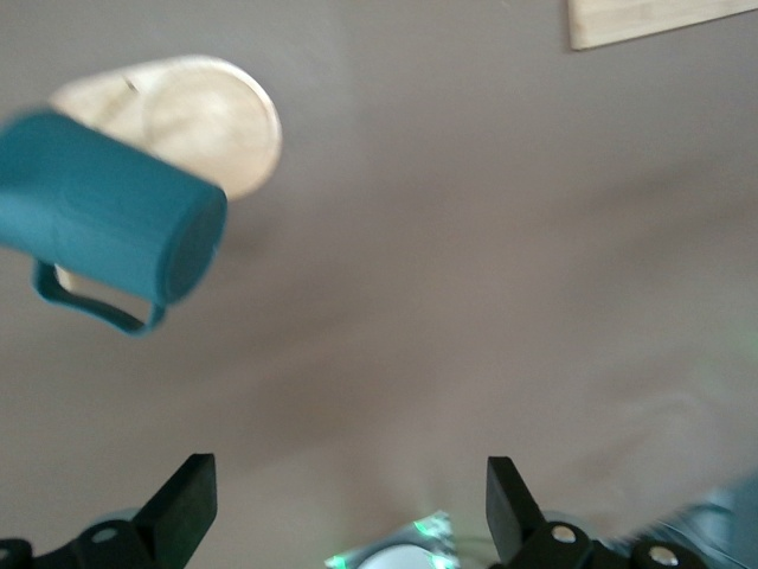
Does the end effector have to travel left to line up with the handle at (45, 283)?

yep

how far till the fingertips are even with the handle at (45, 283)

13.4 centimeters

